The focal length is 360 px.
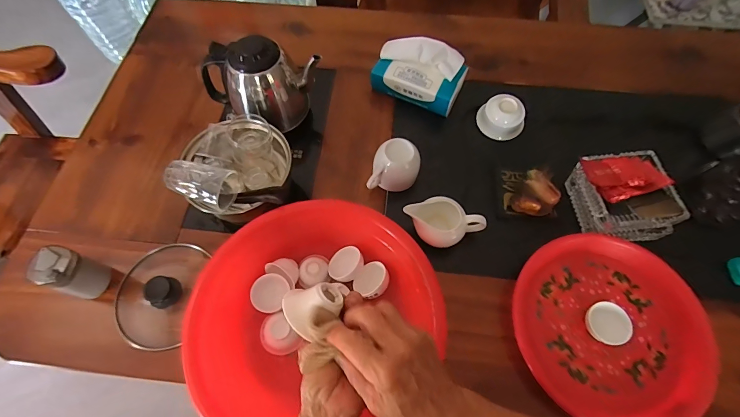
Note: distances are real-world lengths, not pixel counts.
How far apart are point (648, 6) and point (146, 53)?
1.360m

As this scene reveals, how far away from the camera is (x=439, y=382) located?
0.301 meters

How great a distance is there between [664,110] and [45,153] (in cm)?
156.1

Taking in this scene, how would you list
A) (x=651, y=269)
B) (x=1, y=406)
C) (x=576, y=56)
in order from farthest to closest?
(x=1, y=406) → (x=576, y=56) → (x=651, y=269)

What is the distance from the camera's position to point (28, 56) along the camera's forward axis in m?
0.854

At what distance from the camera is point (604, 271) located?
532mm

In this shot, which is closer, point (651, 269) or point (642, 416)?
point (642, 416)

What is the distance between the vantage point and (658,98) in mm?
626

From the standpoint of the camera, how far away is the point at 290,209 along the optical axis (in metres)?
0.516

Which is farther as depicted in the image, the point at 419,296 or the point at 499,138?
the point at 499,138

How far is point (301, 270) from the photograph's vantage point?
0.523 metres

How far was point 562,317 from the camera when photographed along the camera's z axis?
511mm

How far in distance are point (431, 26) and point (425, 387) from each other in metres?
0.746

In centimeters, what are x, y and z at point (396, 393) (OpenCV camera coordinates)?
(2.1, 14.3, 27.9)

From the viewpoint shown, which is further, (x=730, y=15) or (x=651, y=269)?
(x=730, y=15)

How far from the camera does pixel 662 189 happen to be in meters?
0.537

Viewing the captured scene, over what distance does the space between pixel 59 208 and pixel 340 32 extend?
1.970ft

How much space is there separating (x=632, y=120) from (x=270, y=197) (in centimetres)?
65.2

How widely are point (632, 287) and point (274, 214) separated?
20.78 inches

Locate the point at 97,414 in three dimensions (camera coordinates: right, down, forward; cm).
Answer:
(-85.0, 64.1, 112.5)

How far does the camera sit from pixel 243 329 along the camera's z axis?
0.490 meters

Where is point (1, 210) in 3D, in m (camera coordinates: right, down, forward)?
(-1.040, 0.005, 1.019)

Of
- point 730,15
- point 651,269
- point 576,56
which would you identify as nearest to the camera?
point 651,269
